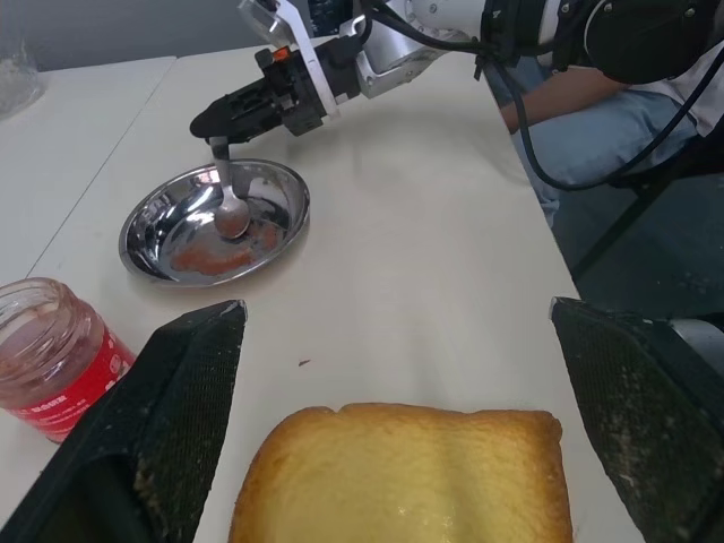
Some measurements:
The image puts the person at (x=588, y=102) at a depth of 837 mm.
Looking through the camera, the surface at (x=362, y=375) is about 244 mm away.
From the camera's viewpoint, the closer of the surface at (x=653, y=508) and the surface at (x=27, y=390) is the surface at (x=653, y=508).
Looking through the camera, the surface at (x=216, y=122) is about 354 mm away.
